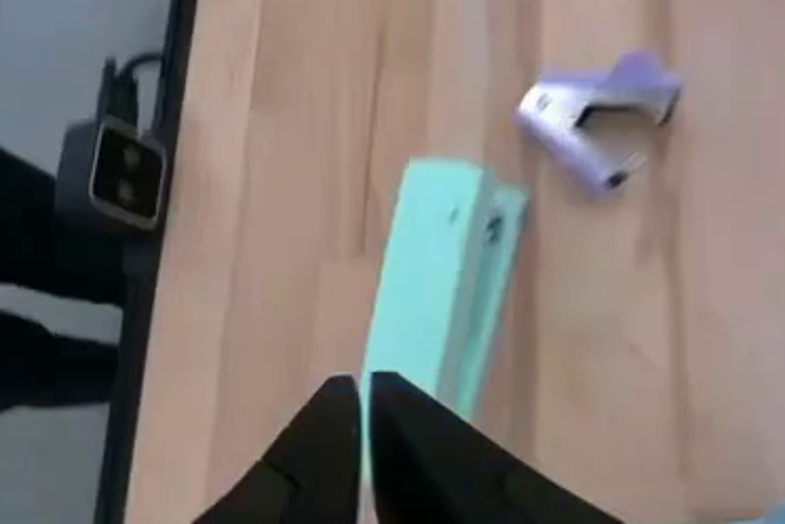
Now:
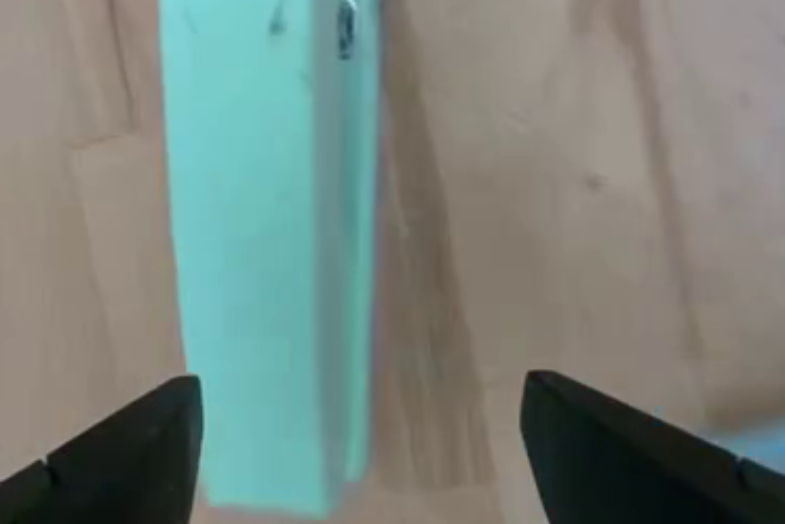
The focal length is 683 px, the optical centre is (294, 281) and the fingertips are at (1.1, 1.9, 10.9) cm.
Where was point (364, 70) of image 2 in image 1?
[502, 253]
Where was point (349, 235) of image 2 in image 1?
[471, 345]
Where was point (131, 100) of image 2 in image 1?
[364, 236]
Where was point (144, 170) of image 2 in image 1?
[363, 281]
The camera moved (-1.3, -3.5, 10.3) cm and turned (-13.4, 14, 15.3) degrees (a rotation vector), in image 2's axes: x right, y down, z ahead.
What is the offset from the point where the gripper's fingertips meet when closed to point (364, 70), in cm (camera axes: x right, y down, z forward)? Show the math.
Same point in image 1: (502, 253)
Lens distortion: small
Corrected for the turn = (502, 253) rotated by (13.4, -14, -15.3) degrees = (299, 61)
Disparity in x = 299 - 364 = -65 px
Pixels from centre = 299 - 294 = 5 px
Depth = (focal length × move right - pixels from centre × move ahead) / disparity = (683 × (-1.3) - 5 × 10.3) / (-65) = (-887.9 - 51.5) / (-65) = -939.4 / (-65) = 14.5 cm
Right of the camera = (x - centre x) × depth / focal length = (364 - 294) × 14.5 / 683 = 1.5 cm
Down from the camera = (y - centre y) × depth / focal length = (70 - 281) × 14.5 / 683 = -4.5 cm
From the fingertips = (right, down, depth) - fingertips = (1.5, -4.5, 14.5) - (1.1, 1.9, 10.9) = (0.4, -6.4, 3.6) cm
Is that point where the fingertips would close? no
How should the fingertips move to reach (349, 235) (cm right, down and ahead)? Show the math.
Same point in image 1: (471, 345)
Lens distortion: small
Corrected for the turn = (471, 345) rotated by (13.4, -14, -15.3) degrees = (292, 160)
Disparity in y = 160 - 235 = -75 px
Pixels from centre = 160 - 281 = -121 px
Depth = (focal length × move down - pixels from centre × move ahead) / disparity = (683 × (-3.5) - (-121) × 10.3) / (-75) = (-2390.5 - (-1246.3)) / (-75) = -1144.2 / (-75) = 15.3 cm
Right of the camera = (x - centre x) × depth / focal length = (349 - 294) × 15.3 / 683 = 1.2 cm
Down from the camera = (y - centre y) × depth / focal length = (235 - 281) × 15.3 / 683 = -1.0 cm
From the fingertips = (right, down, depth) - fingertips = (1.2, -1.0, 15.3) - (1.1, 1.9, 10.9) = (0.1, -2.9, 4.4) cm
Is that point where the fingertips would close? no
